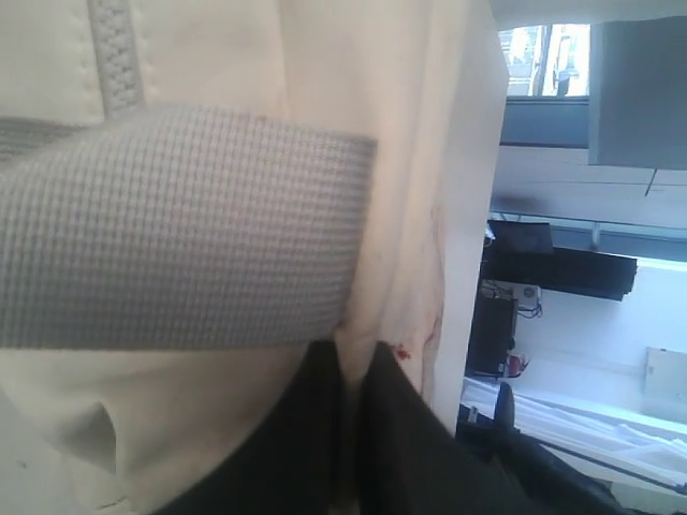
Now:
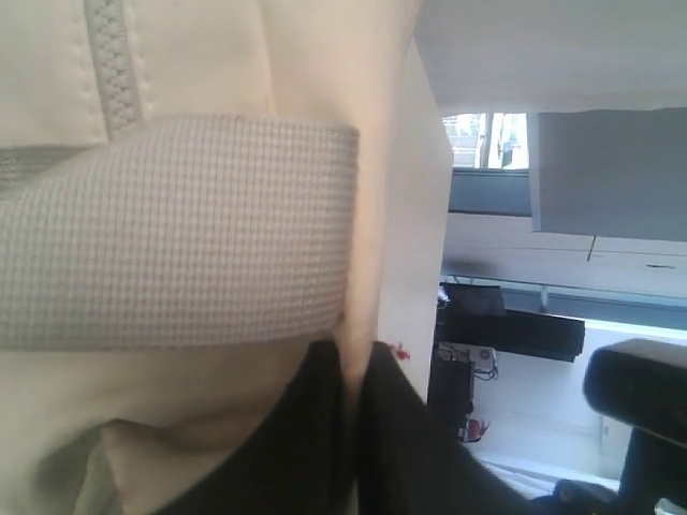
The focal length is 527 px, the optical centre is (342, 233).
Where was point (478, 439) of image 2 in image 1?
[518, 375]
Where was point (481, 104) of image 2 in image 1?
[541, 15]
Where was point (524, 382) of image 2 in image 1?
[568, 320]
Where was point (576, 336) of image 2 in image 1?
[627, 274]
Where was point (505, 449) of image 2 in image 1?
[544, 384]
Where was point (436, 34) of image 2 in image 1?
out of view
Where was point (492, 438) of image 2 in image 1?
[531, 374]
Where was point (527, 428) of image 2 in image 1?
[569, 365]
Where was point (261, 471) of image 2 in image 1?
on the gripper
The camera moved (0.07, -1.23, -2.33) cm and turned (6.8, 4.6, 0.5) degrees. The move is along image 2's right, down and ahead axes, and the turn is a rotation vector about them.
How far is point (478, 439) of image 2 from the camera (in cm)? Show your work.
Match in image 1: (518, 375)
Lens distortion: small
Without the rotation = (518, 375) rotated by (-6.8, -4.6, -0.5) degrees = (480, 439)
Shift in x = 480 - 478 = 2 px, too small to triangulate
Depth by eye: about 253.6 cm
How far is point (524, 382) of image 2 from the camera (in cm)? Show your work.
Match in image 1: (568, 320)
Lens distortion: small
Without the rotation = (568, 320) rotated by (-6.8, -4.6, -0.5) degrees = (526, 380)
Shift in x = 526 - 524 = 2 px, too small to triangulate
Depth by eye: about 251.5 cm
